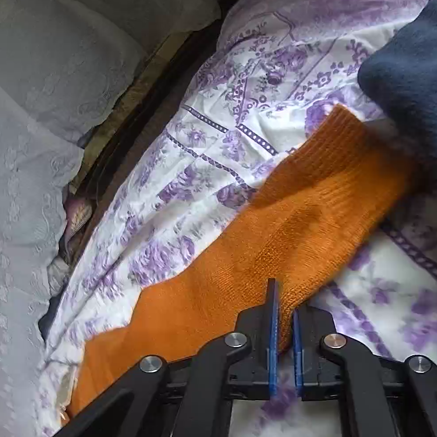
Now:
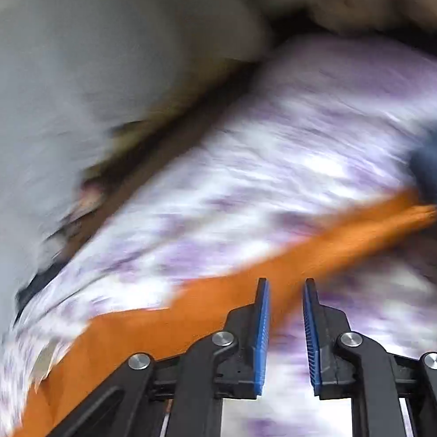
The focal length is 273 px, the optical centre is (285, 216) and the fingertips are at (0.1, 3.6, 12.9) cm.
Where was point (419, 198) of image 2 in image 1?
[396, 138]
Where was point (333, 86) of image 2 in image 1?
[288, 25]
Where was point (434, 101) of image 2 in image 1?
[400, 9]
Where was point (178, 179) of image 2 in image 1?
[142, 174]
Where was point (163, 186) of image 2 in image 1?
[129, 186]
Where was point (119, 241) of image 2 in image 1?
[101, 253]
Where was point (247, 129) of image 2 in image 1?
[205, 99]
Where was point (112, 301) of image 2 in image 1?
[103, 320]
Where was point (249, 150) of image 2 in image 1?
[207, 123]
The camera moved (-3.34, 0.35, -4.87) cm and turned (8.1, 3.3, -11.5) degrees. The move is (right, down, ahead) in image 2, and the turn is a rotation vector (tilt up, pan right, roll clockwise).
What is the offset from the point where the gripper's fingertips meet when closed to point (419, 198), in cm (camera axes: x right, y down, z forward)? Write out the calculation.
Same point in image 1: (396, 138)
Lens distortion: too large to triangulate
Estimated depth ≈ 15.5 cm
Right of the camera ≈ 8.3 cm
Down from the camera ≈ -1.1 cm
Offset = (right, down, depth) − fingertips = (8.3, -1.1, 15.5) − (0.1, 3.6, 12.9) = (8.2, -4.7, 2.6) cm
Between the fingers? no
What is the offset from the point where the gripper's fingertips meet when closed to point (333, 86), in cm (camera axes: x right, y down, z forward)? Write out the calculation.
Same point in image 1: (288, 25)
Lens distortion: noticeable, but triangulation still works here
Corrected for the turn = (288, 25) rotated by (-8.1, -3.3, 11.5) degrees = (304, 80)
Shift in x = 304 − 333 = -29 px
Pixels from centre = 304 − 285 = 19 px
Depth = (focal length × move right − pixels from centre × move ahead) / shift = (273 × (-3.34) − 19 × (-4.87)) / (-29) = (-911.82 − (-92.53)) / (-29) = -819.29 / (-29) = 28.3 cm
Right of the camera ≈ 5.5 cm
Down from the camera ≈ -14.8 cm
Offset = (right, down, depth) − fingertips = (5.5, -14.8, 28.3) − (0.1, 3.6, 12.9) = (5.4, -18.4, 15.4) cm
Between the fingers? no
